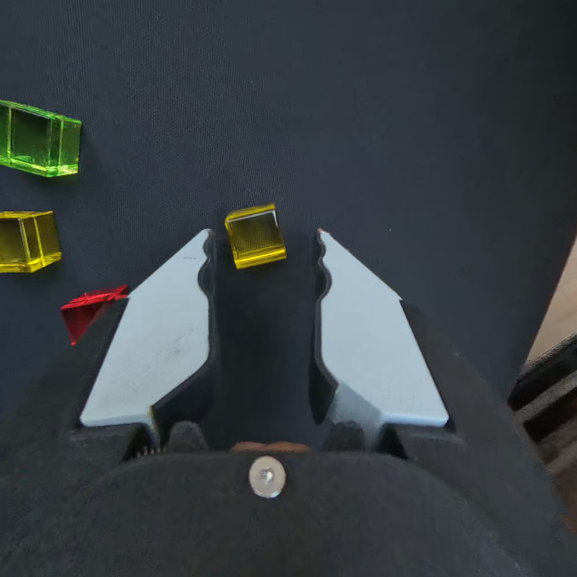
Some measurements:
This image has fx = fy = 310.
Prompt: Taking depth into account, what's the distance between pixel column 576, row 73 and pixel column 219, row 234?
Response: about 20.4 centimeters

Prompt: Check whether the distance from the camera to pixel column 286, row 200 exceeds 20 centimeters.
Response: no

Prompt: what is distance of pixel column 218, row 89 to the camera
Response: about 13.5 centimeters

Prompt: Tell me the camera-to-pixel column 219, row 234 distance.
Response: about 16.2 centimeters

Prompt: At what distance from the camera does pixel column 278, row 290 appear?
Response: about 17.9 centimeters

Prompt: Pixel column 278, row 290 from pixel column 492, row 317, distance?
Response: about 14.5 centimeters

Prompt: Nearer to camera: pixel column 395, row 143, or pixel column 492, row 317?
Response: pixel column 395, row 143

